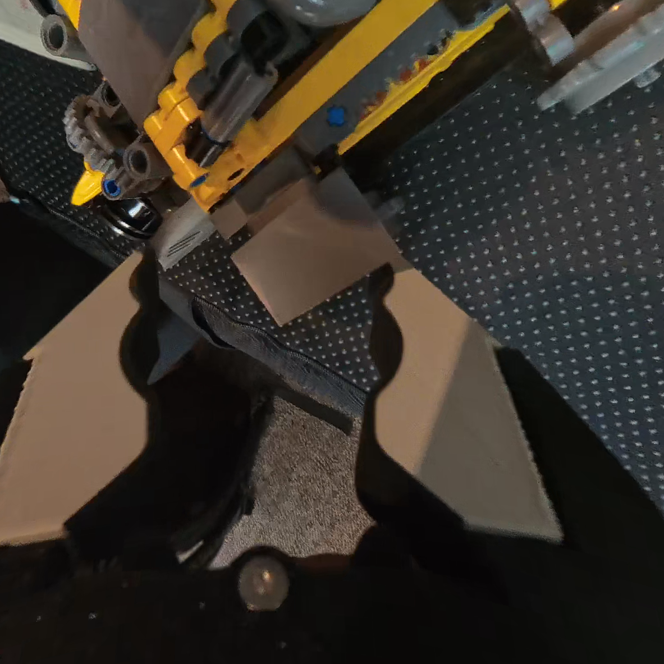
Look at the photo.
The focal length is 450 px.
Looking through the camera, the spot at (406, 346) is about 9.8 cm away.
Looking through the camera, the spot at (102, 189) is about 11.0 cm away.
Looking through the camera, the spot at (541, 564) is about 6.5 cm away.
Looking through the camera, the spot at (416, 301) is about 11.2 cm away.
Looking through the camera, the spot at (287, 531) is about 97.7 cm away.
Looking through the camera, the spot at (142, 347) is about 9.4 cm away.
